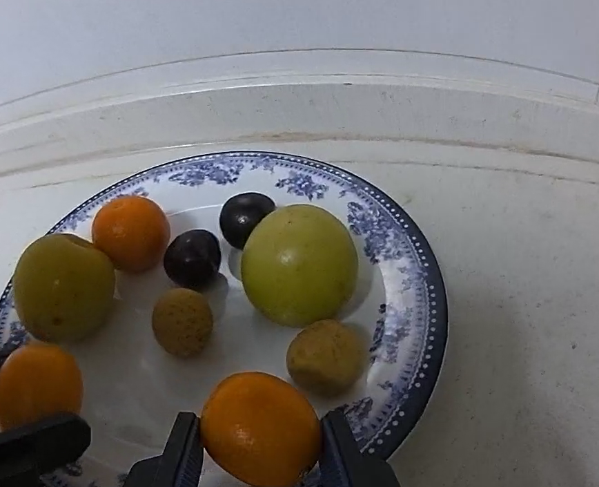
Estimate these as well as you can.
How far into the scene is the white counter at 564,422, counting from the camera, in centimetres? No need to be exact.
14 centimetres

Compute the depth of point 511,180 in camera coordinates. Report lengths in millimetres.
256 millimetres

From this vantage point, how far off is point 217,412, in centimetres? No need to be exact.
10 centimetres

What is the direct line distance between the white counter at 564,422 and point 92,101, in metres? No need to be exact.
0.35 metres

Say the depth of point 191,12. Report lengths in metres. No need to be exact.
0.24 metres

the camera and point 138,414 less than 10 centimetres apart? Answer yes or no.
no

